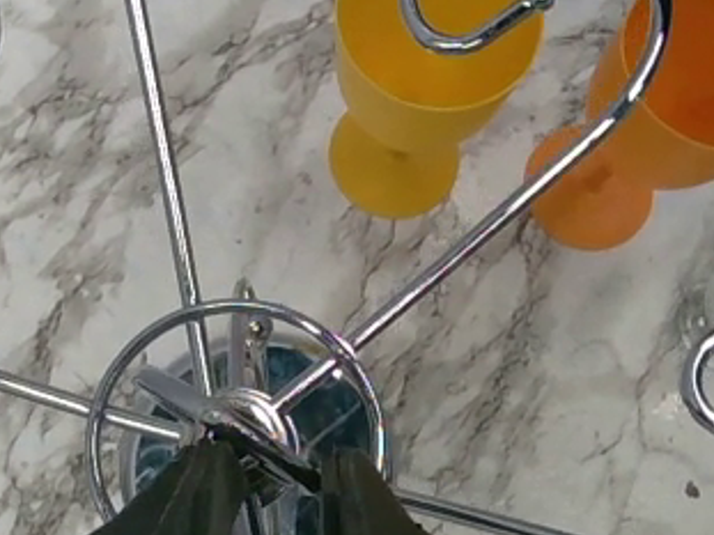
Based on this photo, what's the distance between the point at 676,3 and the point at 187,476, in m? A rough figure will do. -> 0.35
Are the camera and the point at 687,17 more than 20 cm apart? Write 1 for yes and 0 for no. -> 1
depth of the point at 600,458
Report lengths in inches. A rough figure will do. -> 20
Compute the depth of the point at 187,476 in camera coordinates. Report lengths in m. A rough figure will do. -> 0.12
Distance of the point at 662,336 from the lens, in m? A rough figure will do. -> 0.52
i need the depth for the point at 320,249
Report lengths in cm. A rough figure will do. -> 51
